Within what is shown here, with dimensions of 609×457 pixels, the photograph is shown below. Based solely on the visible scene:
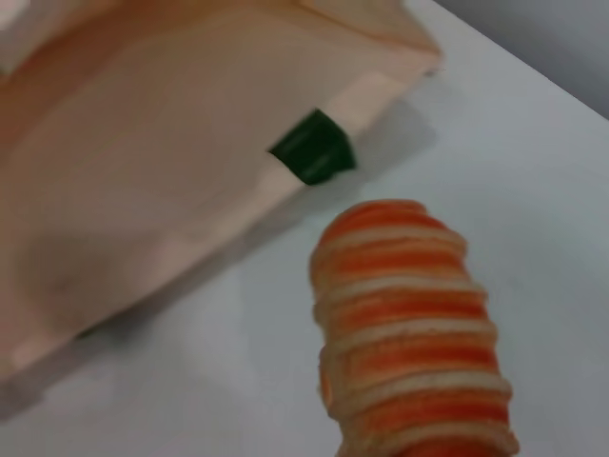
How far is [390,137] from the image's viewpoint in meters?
0.387

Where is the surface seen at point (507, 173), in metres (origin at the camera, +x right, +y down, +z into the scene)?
(0.127, -0.036, 0.374)

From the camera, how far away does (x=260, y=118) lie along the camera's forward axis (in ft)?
1.175

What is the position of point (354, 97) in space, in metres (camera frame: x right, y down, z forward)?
(0.027, -0.083, 0.362)

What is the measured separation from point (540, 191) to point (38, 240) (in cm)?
29.9

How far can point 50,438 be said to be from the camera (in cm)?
27.8

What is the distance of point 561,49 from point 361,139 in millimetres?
176

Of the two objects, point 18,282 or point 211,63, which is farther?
point 211,63

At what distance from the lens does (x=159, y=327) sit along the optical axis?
31.0 cm

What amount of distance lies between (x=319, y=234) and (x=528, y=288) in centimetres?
12.4

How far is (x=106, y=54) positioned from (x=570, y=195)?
30.5cm

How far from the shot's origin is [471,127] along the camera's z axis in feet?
1.295

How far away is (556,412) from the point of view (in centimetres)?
29.3

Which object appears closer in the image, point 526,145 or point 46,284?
point 46,284

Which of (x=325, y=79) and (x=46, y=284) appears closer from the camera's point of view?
(x=46, y=284)

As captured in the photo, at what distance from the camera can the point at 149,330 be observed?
1.013 feet

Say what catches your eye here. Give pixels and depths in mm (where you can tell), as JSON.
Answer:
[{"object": "handbag", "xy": [144, 171], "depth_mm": 337}, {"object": "bread", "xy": [409, 325]}]

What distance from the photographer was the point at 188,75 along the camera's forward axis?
368 mm
